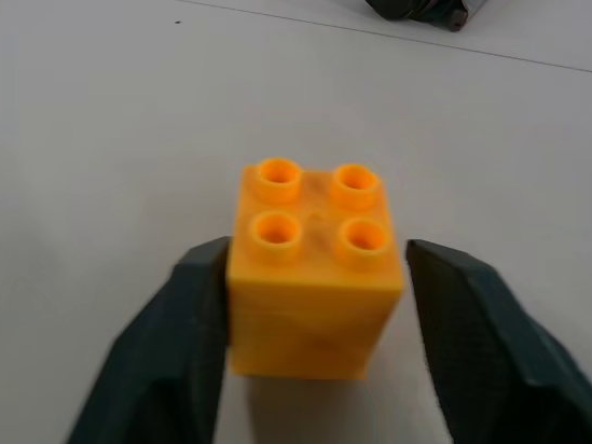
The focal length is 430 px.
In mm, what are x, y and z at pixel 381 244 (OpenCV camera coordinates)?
(16, 4, 80)

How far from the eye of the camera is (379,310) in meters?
0.082

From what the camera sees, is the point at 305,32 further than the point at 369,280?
Yes

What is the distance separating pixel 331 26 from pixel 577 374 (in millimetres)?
221

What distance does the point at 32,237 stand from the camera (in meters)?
0.117

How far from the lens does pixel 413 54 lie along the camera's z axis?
219 mm

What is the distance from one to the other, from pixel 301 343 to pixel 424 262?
31mm

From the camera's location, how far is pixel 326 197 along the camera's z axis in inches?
3.56

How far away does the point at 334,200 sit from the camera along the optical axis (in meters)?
0.089

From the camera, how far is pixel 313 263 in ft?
0.261

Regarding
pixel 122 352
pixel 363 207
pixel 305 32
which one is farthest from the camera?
pixel 305 32

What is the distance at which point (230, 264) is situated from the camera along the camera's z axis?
7.9 cm

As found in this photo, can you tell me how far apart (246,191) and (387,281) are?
35 millimetres

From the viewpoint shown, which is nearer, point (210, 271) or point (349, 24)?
point (210, 271)

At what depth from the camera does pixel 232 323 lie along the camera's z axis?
0.086m

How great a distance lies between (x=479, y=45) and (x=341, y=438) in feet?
0.727

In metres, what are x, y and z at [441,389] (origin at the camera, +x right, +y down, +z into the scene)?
(0.028, 0.032, 0.080)

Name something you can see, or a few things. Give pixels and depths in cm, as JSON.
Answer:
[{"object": "orange cube", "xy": [314, 272], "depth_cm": 7.8}]
